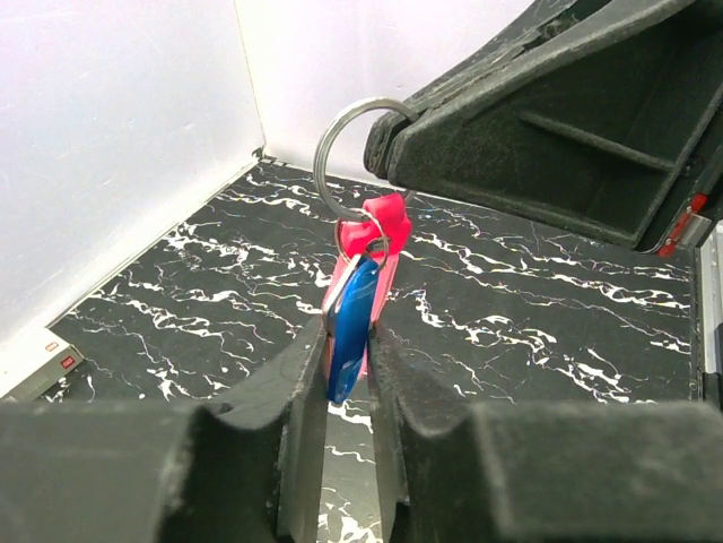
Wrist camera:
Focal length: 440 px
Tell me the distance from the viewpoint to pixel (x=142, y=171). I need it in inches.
26.4 inches
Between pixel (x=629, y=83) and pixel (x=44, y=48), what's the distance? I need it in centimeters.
63.1 centimeters
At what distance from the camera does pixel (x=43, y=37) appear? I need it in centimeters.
51.3 centimeters
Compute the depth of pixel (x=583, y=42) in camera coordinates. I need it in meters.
0.101 meters
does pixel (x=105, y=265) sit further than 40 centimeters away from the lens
yes
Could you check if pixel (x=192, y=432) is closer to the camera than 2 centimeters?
no
